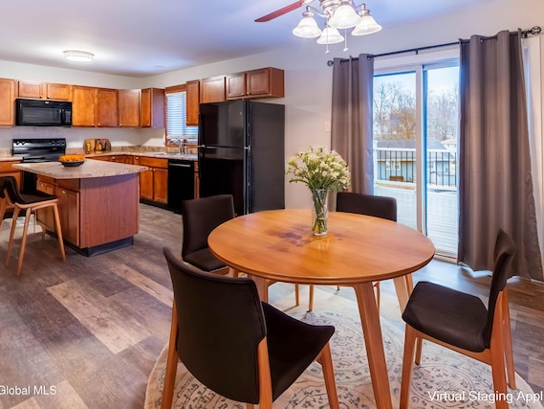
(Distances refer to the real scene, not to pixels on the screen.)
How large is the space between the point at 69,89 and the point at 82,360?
5.57 meters

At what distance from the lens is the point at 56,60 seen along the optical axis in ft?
18.3

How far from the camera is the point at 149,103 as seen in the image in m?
6.66

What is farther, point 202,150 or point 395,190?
point 202,150

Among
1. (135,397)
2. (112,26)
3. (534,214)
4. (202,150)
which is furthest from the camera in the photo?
(202,150)

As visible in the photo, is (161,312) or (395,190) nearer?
(161,312)

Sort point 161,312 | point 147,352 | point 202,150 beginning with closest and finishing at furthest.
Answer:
point 147,352 < point 161,312 < point 202,150

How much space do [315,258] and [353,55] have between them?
3274mm

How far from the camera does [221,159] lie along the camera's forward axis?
4.82m

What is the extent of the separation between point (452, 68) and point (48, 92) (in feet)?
19.6

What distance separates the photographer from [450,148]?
376 cm

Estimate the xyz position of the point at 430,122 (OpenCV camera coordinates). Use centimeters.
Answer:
(168, -87, 380)

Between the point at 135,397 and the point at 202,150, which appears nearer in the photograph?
the point at 135,397

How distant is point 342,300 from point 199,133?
3.39 meters

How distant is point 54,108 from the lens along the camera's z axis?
582cm

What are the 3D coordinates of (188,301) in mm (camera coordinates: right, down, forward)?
(-270, 313, 1142)

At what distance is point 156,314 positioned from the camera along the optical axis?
2.50 meters

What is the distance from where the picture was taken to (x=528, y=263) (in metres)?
3.06

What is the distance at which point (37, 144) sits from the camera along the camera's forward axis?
5.92 m

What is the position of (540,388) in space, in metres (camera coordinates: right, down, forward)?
(1.33, 0.91, 1.78)

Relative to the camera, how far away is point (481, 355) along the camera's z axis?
141 cm

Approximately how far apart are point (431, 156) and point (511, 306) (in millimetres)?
1790

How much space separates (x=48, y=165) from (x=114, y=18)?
1.84m
